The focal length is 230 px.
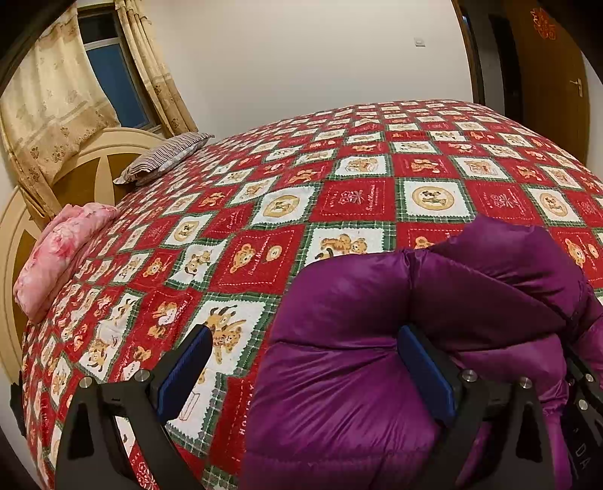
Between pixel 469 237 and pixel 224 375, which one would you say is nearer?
pixel 469 237

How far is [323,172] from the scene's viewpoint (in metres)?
0.343

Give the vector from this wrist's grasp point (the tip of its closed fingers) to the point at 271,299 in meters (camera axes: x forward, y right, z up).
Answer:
(0.065, -0.027, 0.001)

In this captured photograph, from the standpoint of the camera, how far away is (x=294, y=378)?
0.089 metres

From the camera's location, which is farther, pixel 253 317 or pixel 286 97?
pixel 286 97

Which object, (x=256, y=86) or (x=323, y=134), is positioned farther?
(x=256, y=86)

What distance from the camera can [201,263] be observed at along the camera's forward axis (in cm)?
27.3

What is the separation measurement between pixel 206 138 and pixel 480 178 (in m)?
1.517

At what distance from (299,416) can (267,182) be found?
0.387 meters

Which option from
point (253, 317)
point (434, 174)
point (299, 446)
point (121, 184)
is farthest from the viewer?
point (121, 184)

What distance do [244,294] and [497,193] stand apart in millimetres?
317

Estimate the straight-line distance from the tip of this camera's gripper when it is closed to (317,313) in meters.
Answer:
0.028

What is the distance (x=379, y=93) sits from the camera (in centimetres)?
145.5

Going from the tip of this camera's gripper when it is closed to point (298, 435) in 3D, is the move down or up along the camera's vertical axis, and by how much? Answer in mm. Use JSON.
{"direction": "down", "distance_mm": 30}

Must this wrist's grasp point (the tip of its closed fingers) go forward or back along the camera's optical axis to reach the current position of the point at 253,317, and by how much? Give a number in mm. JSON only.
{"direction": "forward", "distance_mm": 55}

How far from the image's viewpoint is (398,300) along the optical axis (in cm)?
9.7

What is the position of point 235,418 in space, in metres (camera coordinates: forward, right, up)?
(0.124, -0.046, -0.106)

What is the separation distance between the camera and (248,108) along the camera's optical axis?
1.689m

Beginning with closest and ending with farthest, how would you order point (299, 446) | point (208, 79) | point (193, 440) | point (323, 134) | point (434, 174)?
point (299, 446), point (193, 440), point (434, 174), point (323, 134), point (208, 79)

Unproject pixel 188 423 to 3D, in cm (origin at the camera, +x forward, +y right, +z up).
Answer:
(12.4, -8.5, -12.1)

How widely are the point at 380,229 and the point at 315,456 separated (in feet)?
0.646

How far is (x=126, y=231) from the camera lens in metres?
0.491

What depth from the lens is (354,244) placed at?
0.694 feet

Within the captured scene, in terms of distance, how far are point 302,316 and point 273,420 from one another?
1.98 inches

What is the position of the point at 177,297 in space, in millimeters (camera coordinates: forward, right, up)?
(238, -146, -44)

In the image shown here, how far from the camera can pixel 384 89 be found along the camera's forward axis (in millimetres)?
1421

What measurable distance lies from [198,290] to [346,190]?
214 mm
